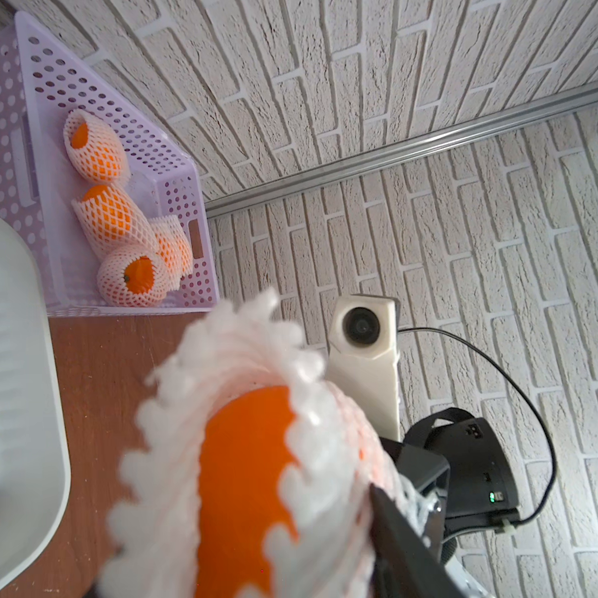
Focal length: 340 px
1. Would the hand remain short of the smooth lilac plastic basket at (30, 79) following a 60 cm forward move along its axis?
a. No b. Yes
a
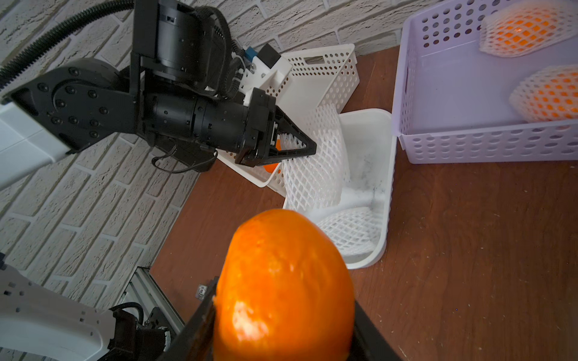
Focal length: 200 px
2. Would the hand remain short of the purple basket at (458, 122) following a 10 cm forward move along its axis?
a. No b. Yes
b
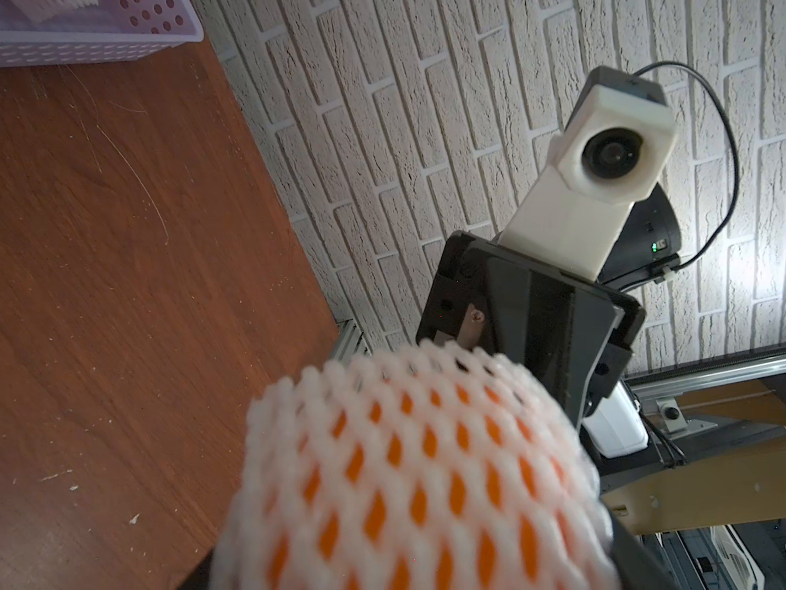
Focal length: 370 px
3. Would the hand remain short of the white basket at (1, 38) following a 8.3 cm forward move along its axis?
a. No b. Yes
b
